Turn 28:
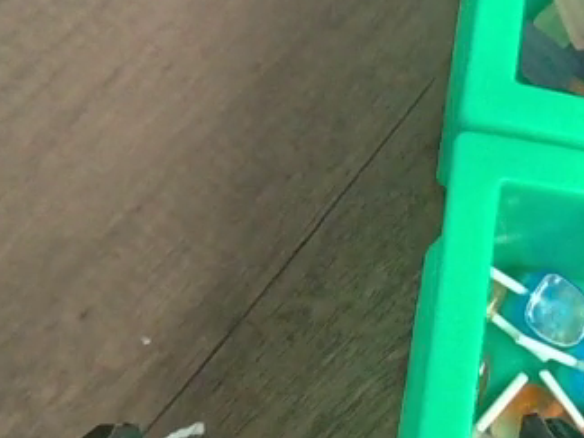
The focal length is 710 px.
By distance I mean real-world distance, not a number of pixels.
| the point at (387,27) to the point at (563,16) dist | 5.8 centimetres. |
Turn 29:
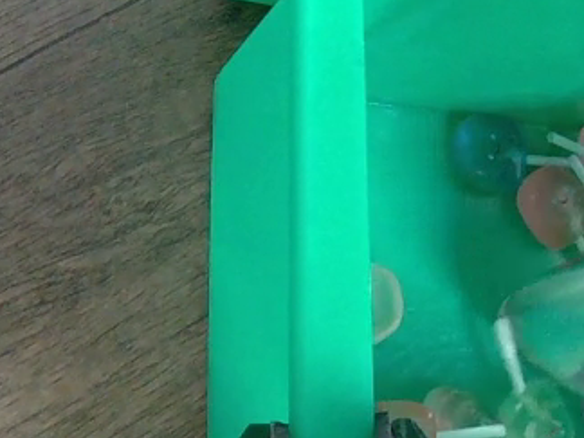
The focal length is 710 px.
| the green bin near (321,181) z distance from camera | 9.0 centimetres. |
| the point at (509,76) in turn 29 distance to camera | 16.9 centimetres. |
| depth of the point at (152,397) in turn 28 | 20.8 centimetres. |
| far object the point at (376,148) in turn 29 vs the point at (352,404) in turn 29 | The point at (376,148) in turn 29. |
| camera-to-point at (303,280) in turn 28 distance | 21.6 centimetres. |
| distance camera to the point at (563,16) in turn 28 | 22.5 centimetres. |
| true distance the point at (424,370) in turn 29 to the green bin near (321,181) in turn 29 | 10.5 centimetres. |
